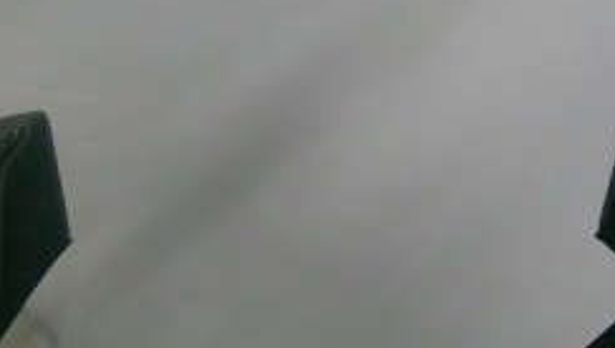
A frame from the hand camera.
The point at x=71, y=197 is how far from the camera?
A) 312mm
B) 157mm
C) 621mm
B
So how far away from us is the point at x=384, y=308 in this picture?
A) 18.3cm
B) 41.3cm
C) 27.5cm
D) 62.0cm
A
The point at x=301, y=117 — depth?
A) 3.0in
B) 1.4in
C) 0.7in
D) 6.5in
D
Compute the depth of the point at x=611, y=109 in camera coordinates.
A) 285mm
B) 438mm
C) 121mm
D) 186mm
D
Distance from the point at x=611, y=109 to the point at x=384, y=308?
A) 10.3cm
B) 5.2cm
A
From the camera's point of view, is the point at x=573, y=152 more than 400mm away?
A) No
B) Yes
A
